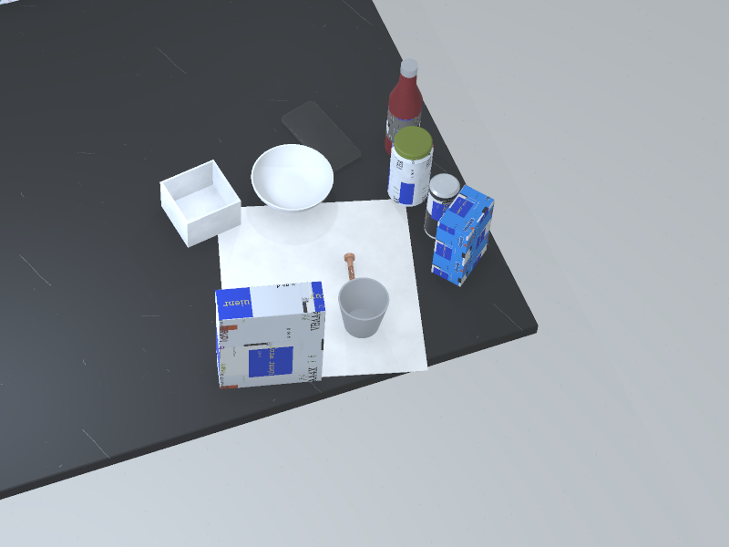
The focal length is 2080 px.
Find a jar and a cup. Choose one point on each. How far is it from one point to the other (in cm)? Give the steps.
Jar: at (410, 166), depth ≈ 363.1 cm
Cup: at (363, 305), depth ≈ 359.9 cm
Difference in the image plane ≈ 25.7 cm
Depth difference = 363.1 - 359.9 = 3.2 cm
Distance = sqrt(difference in the image plane^2 + depth difference^2) = sqrt(25.7^2 + 3.2^2) = 25.9 cm
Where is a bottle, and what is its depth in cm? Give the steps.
Location: (404, 102)
Opposite edges: (388, 105), (421, 108)
Size in the image = sqrt((421 - 388)^2 + (108 - 105)^2) = 33 px
Physical size ≈ 5.8 cm
Distance = focal length * physical size / size in the image = 2080 * 5.8 / 33 = 365.6 cm
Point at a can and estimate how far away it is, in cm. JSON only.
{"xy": [439, 200], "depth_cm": 360.0}
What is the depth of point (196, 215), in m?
3.699
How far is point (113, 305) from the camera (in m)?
3.589
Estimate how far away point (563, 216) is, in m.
4.661
